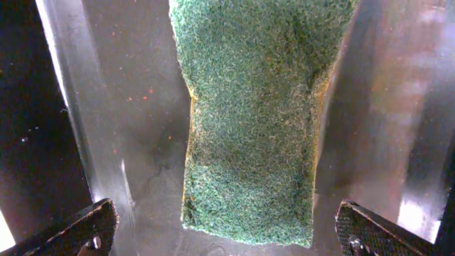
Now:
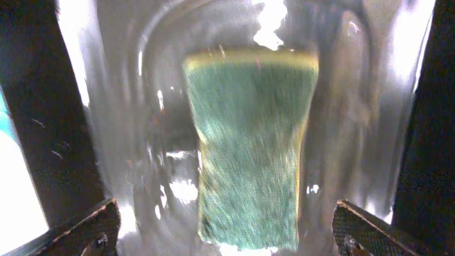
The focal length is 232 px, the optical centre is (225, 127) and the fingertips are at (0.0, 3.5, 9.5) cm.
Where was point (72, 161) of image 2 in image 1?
[42, 144]
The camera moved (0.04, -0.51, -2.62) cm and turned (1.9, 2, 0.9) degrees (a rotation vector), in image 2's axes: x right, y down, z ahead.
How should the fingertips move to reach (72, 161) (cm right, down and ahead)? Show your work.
Match in image 1: (42, 144)
Lens distortion: small
With the camera's turn undone = (42, 144) rotated by (-1.9, -2, -0.9) degrees = (28, 155)
Parallax in x = 28 - 72 = -44 px
Pixels from centre = 28 - 225 = -197 px
Depth = (focal length * move right - pixels from centre * move ahead) / parallax = (232 * 0.04 - (-197) * (-2.62)) / (-44) = (9.28 - 516.14) / (-44) = -506.86 / (-44) = 11.5 cm
Right of the camera = (x - centre x) * depth / focal length = (72 - 225) * 11.5 / 232 = -7.6 cm
Down from the camera = (y - centre y) * depth / focal length = (161 - 127) * 11.5 / 232 = 1.7 cm
From the fingertips = (right, down, depth) - fingertips = (-7.6, 1.7, 11.5) - (0.0, 3.5, 9.5) = (-7.6, -1.8, 2.0) cm
Between the fingers? no
